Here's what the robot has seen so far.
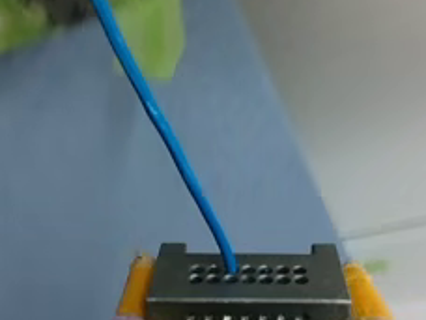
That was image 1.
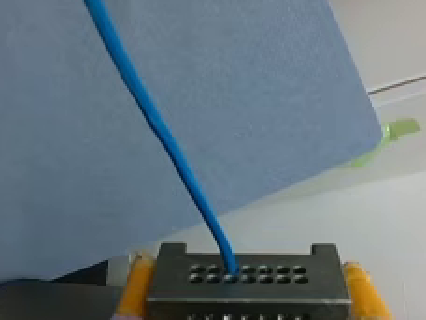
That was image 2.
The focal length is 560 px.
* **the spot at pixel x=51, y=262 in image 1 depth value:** 76.5 centimetres
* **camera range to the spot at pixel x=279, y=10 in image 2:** 63.4 centimetres
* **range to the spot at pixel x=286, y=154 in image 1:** 68.6 centimetres
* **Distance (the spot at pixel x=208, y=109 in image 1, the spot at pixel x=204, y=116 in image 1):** 1.0 centimetres
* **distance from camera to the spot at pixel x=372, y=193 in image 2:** 89.5 centimetres
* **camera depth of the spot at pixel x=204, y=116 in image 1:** 66.4 centimetres
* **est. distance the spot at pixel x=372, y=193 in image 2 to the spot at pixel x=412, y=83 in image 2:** 24.7 centimetres
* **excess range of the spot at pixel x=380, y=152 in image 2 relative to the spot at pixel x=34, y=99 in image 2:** 11.8 centimetres
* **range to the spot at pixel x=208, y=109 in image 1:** 66.0 centimetres
